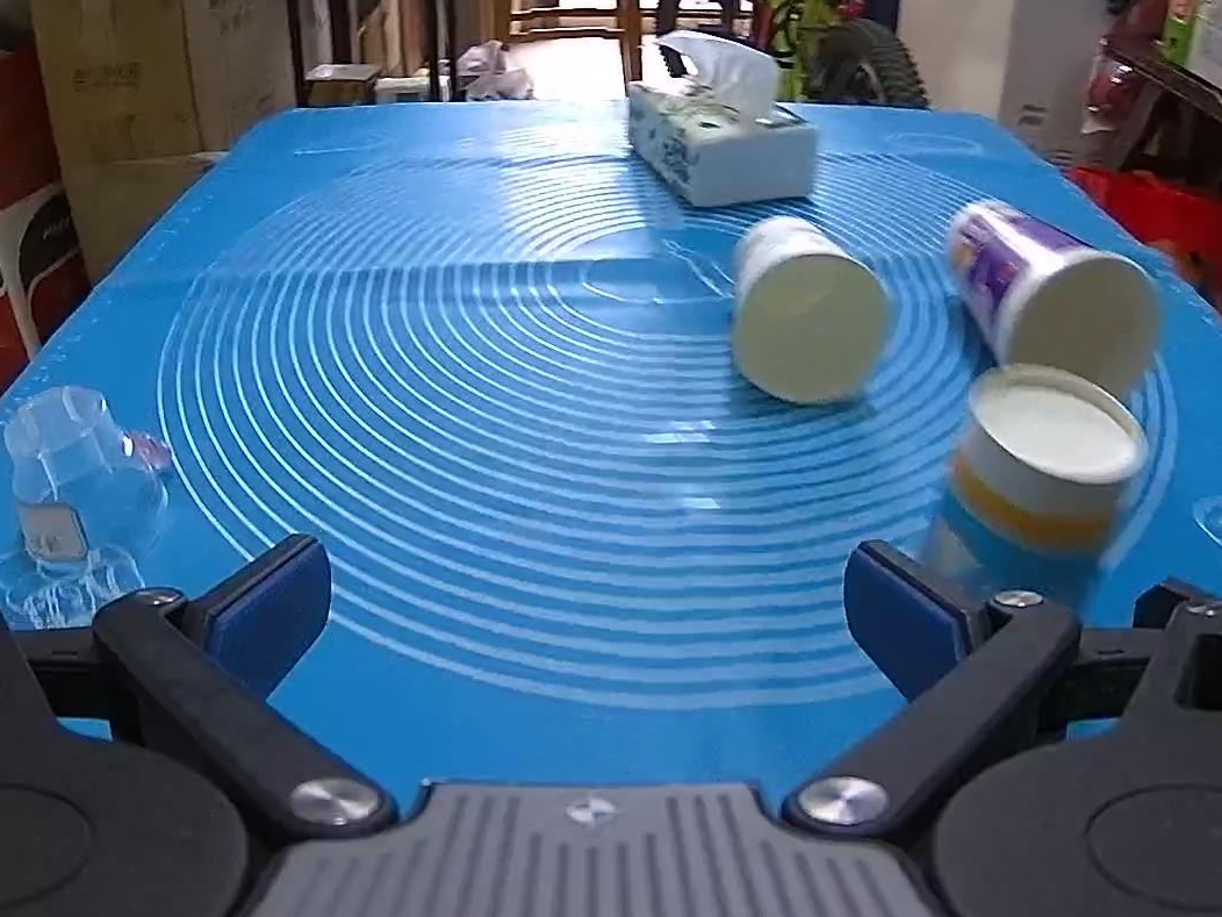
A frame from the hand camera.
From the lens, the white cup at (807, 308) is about 34.0 cm away.
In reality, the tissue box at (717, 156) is 6.6 cm wide.
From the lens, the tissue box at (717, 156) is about 51.6 cm away.
